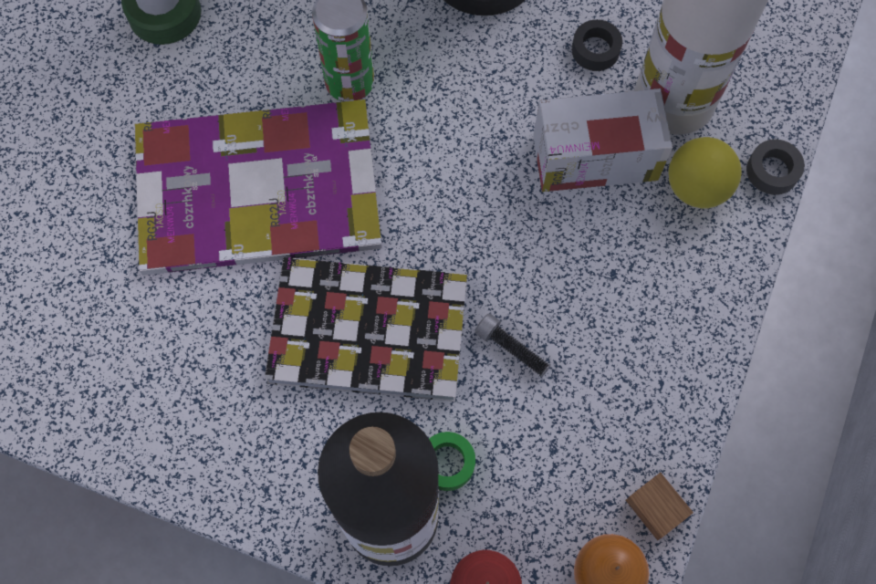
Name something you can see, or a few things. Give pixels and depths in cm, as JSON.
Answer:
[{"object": "book", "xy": [255, 187], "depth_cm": 111.4}]

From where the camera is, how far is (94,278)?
109.4cm

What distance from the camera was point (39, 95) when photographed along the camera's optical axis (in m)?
1.164

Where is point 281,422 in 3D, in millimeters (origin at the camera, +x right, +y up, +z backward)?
(-149, -125, -1044)

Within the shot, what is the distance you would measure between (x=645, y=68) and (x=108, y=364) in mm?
606

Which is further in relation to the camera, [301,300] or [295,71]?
[295,71]

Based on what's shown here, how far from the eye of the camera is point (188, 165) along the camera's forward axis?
3.681ft

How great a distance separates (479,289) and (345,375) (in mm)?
161

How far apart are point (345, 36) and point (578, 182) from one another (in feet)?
0.902

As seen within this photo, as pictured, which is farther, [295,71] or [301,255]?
[295,71]

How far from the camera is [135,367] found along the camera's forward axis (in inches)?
41.85

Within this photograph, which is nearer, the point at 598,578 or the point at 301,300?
the point at 598,578

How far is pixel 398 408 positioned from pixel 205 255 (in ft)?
0.806

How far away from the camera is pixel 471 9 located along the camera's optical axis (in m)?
1.186

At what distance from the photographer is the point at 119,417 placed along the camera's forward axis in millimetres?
1046

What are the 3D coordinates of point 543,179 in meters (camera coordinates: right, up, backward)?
(0.106, 0.114, -1.106)

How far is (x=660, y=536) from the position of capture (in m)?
0.989

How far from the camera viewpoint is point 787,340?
1760mm
